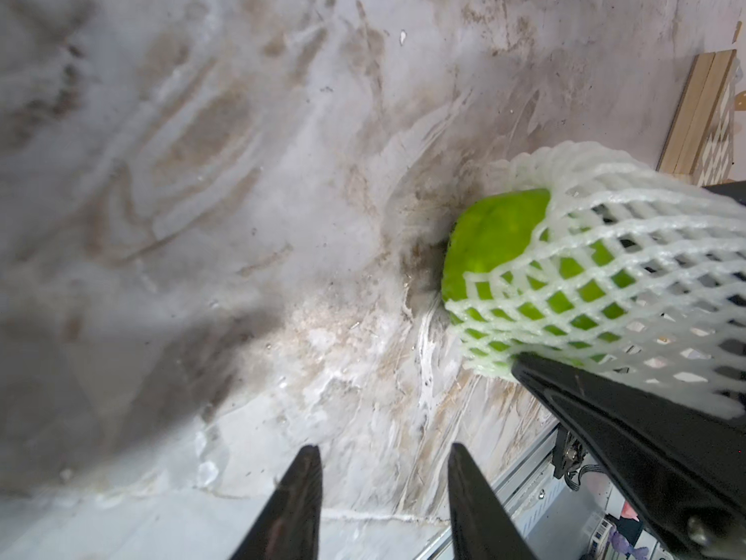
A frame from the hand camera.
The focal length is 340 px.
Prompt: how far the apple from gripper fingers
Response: 77 mm.

